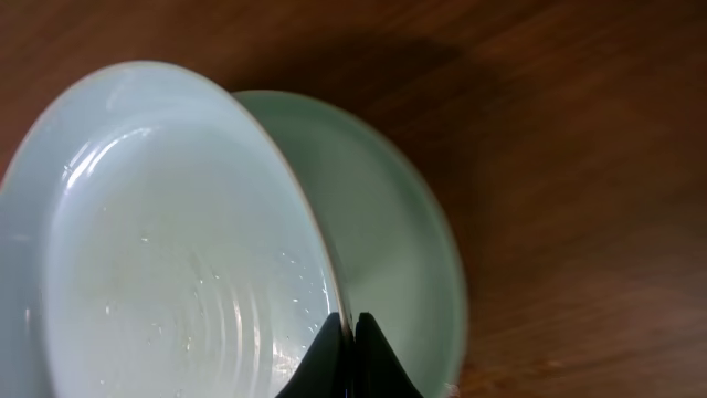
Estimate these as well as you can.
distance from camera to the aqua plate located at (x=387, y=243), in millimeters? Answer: The depth is 164 mm.
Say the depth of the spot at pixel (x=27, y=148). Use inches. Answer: About 5.5 in from the camera.
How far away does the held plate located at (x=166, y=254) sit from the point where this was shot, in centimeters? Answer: It's about 12.8 cm away.
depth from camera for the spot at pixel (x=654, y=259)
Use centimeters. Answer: Approximately 14.0 cm.
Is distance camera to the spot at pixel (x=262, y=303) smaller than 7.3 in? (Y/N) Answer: Y
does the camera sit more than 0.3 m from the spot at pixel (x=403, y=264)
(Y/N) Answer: N
